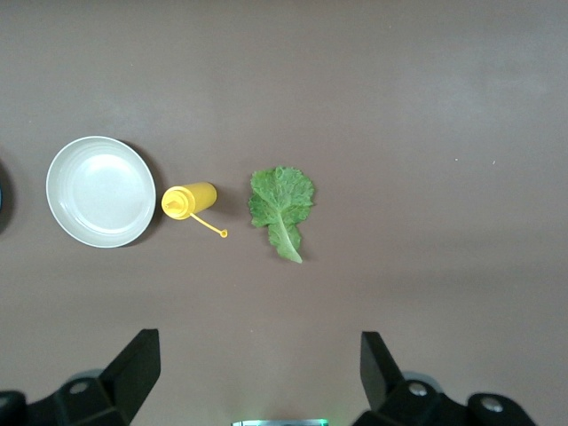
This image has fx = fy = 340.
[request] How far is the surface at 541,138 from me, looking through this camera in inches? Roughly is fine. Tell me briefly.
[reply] It's 23 inches away.
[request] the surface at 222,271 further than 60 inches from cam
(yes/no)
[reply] No
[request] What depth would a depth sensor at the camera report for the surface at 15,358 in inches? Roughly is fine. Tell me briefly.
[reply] About 27 inches from the camera.
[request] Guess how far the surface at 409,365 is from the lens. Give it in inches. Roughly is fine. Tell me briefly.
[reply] Approximately 26 inches.
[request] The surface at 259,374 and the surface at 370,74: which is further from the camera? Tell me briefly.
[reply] The surface at 259,374 is the more distant one.
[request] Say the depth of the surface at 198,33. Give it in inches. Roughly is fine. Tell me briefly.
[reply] Looks like 23 inches.
